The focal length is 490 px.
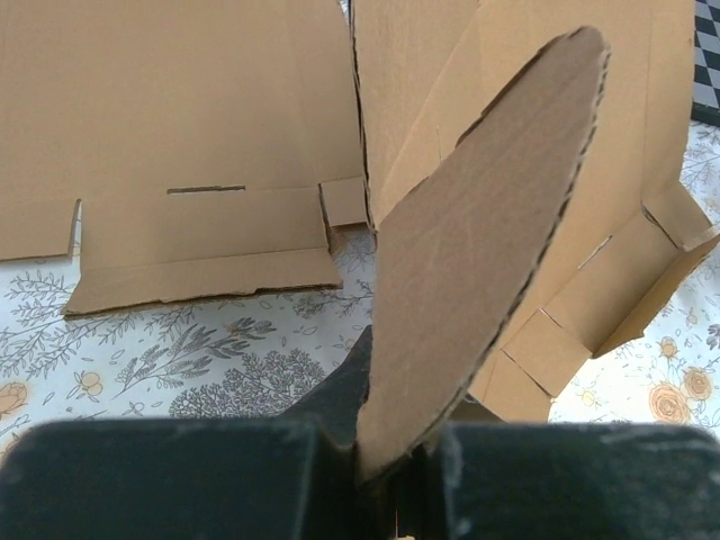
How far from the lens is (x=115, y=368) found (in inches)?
13.22

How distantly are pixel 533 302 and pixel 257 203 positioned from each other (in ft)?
0.81

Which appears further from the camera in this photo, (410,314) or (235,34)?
(235,34)

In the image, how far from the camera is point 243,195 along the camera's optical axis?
40.5cm

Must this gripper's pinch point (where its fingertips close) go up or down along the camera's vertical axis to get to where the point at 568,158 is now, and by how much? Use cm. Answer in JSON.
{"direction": "up", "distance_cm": 3.4}

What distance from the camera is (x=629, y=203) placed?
0.46 meters

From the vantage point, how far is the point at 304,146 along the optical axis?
1.431ft

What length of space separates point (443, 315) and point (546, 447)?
0.04 meters

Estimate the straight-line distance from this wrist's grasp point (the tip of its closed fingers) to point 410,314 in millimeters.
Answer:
73

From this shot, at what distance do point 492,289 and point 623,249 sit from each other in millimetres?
463

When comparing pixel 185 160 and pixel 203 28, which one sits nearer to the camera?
pixel 185 160

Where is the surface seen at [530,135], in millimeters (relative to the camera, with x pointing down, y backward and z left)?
(-18, -64, -23)

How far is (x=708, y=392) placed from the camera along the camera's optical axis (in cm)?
39.9

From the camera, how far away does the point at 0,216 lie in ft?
1.21

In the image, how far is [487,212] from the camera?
67mm

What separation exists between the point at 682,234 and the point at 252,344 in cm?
43.9

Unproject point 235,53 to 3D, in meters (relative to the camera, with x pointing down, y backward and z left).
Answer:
(-0.206, -0.472, 0.117)

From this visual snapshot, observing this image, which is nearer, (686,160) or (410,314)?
(410,314)

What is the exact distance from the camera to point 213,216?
39.3 cm

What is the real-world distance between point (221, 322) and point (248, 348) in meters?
0.03

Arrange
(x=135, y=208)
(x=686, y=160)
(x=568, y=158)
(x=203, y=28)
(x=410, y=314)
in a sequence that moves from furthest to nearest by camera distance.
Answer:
(x=686, y=160) → (x=203, y=28) → (x=135, y=208) → (x=410, y=314) → (x=568, y=158)

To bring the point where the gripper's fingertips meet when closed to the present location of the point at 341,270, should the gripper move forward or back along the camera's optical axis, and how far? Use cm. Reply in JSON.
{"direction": "forward", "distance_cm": 24.5}

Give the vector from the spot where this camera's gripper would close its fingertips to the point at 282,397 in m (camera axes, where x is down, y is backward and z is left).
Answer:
(0.069, -0.195, 0.064)

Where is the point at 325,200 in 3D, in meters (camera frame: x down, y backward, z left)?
(-0.058, -0.411, 0.028)

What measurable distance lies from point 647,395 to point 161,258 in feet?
1.34

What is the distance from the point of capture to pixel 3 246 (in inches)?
14.03

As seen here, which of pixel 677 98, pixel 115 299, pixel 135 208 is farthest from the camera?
pixel 677 98
